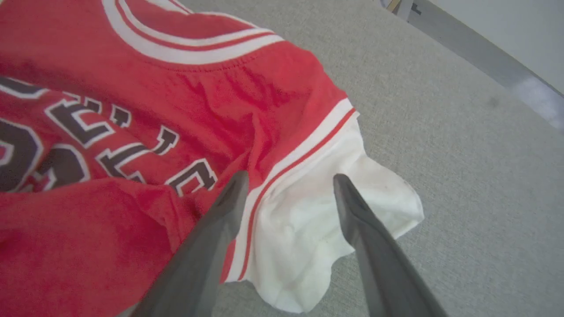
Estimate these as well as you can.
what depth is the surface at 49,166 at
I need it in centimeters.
That's 11.3 cm.
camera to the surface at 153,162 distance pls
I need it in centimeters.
Around 12.3 cm.
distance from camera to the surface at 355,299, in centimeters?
About 14.2 cm.
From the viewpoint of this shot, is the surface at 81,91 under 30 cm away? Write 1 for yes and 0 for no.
1
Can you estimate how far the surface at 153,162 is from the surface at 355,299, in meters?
0.153 m
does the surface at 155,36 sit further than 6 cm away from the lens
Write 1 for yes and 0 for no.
1
